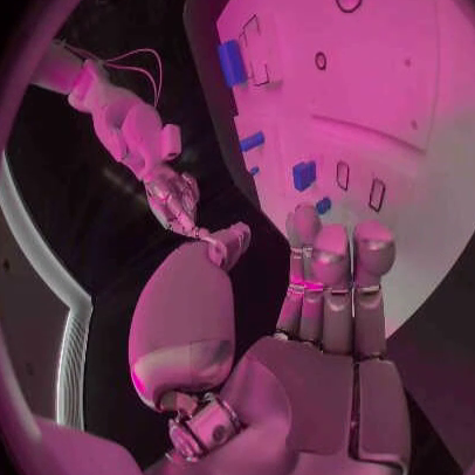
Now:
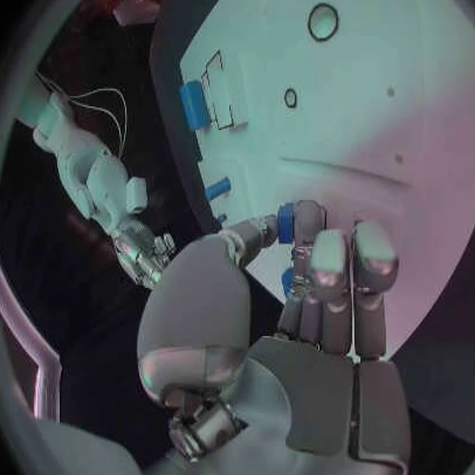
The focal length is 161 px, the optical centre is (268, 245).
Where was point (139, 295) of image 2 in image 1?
[168, 239]
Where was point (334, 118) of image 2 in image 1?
[357, 82]
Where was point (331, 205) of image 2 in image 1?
[353, 163]
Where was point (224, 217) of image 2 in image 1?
[256, 169]
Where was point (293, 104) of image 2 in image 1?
[322, 67]
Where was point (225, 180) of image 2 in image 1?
[259, 134]
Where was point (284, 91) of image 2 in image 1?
[315, 54]
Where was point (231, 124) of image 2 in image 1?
[266, 82]
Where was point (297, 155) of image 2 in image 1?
[325, 113]
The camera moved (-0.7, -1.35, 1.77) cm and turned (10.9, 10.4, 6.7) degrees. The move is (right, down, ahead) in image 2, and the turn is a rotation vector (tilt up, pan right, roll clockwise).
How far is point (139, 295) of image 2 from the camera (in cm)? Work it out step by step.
In image 1: (168, 239)
Lens distortion: too large to triangulate
Depth by eye ≈ 79.9 cm
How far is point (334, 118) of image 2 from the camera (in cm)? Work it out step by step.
In image 1: (357, 82)
Lens distortion: too large to triangulate
Depth by eye ≈ 8.8 cm
